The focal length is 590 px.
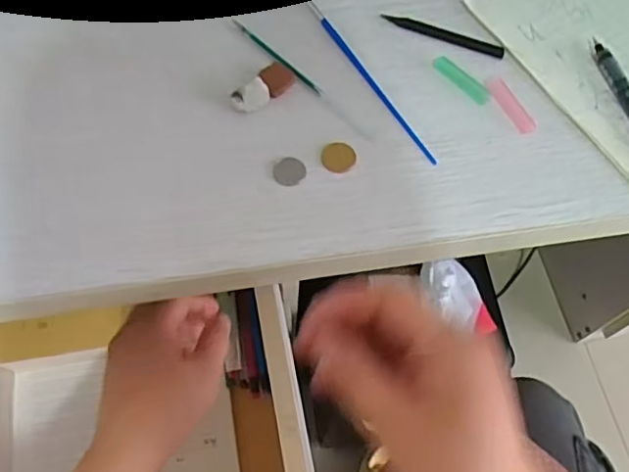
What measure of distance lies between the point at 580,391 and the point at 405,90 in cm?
94.9

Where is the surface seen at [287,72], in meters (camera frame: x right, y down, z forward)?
(-0.016, -0.100, 0.358)

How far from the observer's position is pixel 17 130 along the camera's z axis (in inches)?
13.01

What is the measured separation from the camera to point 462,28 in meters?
0.391

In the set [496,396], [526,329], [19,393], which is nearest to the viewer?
[496,396]

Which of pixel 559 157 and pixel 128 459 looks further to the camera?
pixel 559 157

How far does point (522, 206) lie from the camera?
13.11 inches

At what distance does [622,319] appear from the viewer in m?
0.990

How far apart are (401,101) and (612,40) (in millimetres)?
154

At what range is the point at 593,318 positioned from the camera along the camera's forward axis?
1.053 metres

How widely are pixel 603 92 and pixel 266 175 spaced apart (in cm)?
22.3

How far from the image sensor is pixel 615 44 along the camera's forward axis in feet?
1.269

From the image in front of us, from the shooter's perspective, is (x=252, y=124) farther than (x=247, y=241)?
Yes

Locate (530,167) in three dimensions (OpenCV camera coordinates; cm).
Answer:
(12.7, -4.0, 34.4)

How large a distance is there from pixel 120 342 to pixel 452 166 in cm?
22.9

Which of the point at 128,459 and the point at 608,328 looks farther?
the point at 608,328

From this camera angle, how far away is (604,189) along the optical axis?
1.116 ft

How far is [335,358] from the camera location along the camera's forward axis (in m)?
0.260

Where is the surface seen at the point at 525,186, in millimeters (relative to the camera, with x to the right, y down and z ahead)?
(122, -29, 338)

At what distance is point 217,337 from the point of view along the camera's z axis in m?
0.386

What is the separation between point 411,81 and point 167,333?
0.220 meters

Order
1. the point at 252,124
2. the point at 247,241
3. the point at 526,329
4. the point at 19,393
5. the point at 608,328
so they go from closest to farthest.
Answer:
the point at 247,241 → the point at 252,124 → the point at 19,393 → the point at 608,328 → the point at 526,329

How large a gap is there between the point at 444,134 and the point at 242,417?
31.1 cm
